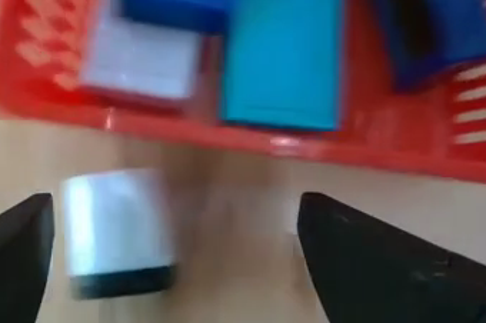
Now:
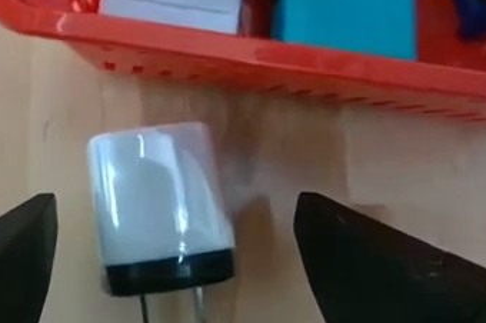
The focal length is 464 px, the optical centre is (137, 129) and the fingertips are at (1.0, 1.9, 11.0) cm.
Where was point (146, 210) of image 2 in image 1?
[108, 235]
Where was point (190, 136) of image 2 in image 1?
[148, 179]
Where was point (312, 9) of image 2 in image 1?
[248, 75]
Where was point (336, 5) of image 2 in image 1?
[268, 71]
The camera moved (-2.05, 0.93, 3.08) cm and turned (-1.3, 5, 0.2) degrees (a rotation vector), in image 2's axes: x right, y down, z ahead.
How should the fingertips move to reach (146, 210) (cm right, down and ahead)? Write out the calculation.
Same point in image 1: (108, 235)
Lens distortion: small
With the camera's turn undone = (108, 235) rotated by (1.3, -5, -0.2) degrees = (68, 225)
Disparity in x = 68 - 146 = -78 px
Pixels from centre = 68 - 137 = -69 px
Depth = (focal length · move right - pixels from centre · move ahead) / disparity = (464 · (-2.05) - (-69) · 3.08) / (-78) = (-951.2 - (-212.52)) / (-78) = -738.68 / (-78) = 9.5 cm
Right of the camera = (x - centre x) · depth / focal length = (146 - 137) · 9.5 / 464 = 0.2 cm
Down from the camera = (y - centre y) · depth / focal length = (210 - 129) · 9.5 / 464 = 1.7 cm
Offset = (right, down, depth) - fingertips = (0.2, 1.7, 9.5) - (1.0, 1.9, 11.0) = (-0.8, -0.2, -1.5) cm
Would closing now pinch that exact spot? yes
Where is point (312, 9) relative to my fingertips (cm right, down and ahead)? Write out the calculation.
Same point in image 1: (248, 75)
Lens distortion: small
With the camera's turn undone = (248, 75) rotated by (1.3, -5, -0.2) degrees = (206, 65)
Disparity in x = 206 - 312 = -106 px
Pixels from centre = 206 - 137 = 69 px
Depth = (focal length · move right - pixels from centre · move ahead) / disparity = (464 · (-2.05) - 69 · 3.08) / (-106) = (-951.2 - 212.52) / (-106) = -1163.72 / (-106) = 11.0 cm
Right of the camera = (x - centre x) · depth / focal length = (312 - 137) · 11.0 / 464 = 4.1 cm
Down from the camera = (y - centre y) · depth / focal length = (9 - 129) · 11.0 / 464 = -2.8 cm
Offset = (right, down, depth) - fingertips = (4.1, -2.8, 11.0) - (1.0, 1.9, 11.0) = (3.1, -4.7, 0.0) cm
Would closing now pinch that exact spot? no
